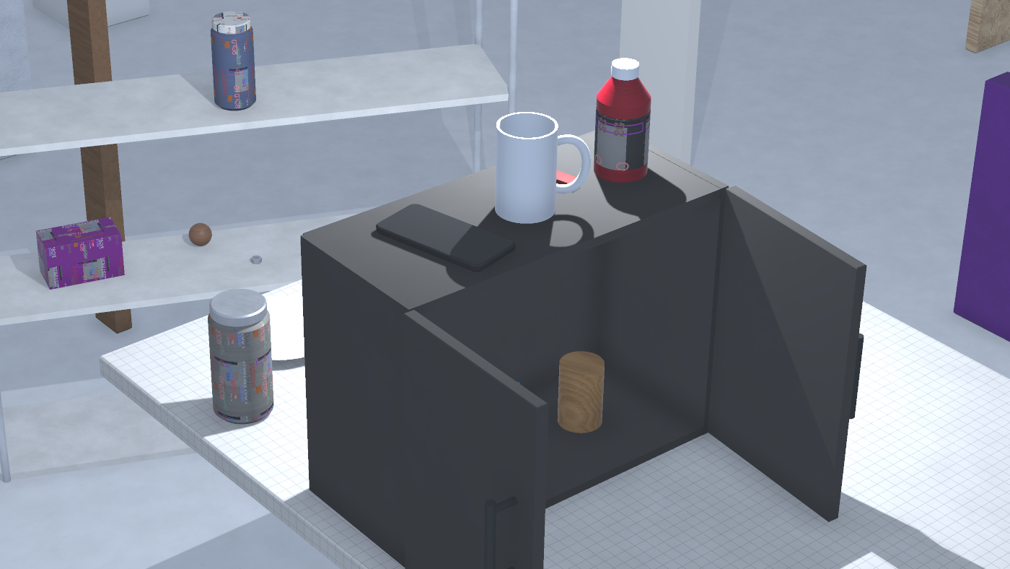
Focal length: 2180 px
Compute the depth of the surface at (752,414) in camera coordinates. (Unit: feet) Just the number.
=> 8.2
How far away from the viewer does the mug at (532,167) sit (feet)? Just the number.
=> 7.5
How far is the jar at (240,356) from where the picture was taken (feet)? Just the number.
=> 8.3
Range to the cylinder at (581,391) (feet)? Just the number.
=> 8.3
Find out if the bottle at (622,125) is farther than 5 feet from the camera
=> Yes.
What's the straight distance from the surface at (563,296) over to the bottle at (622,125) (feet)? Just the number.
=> 1.0
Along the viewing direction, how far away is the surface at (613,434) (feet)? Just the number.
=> 8.4
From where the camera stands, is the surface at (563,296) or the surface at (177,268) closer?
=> surface at (563,296)
